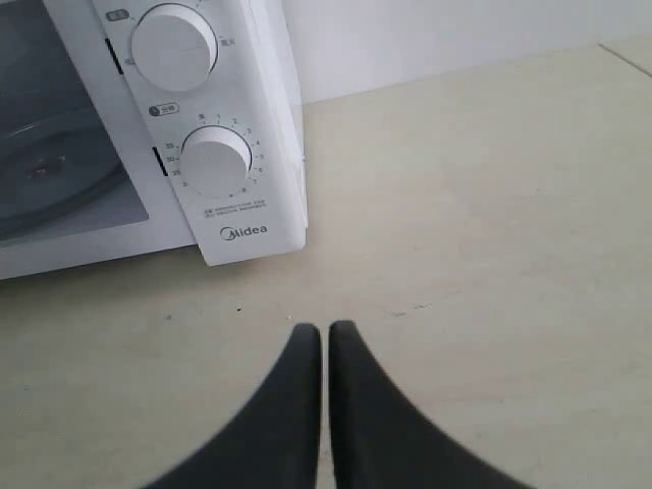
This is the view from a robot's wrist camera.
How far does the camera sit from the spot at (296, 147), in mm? Depth: 433 mm.
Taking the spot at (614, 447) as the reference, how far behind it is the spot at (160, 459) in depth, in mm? My estimate is 42 mm.
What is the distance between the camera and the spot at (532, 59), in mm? The camera is 622 mm from the spot at (532, 59).
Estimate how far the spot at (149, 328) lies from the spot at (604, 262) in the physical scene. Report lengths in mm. Roughly 328 mm.
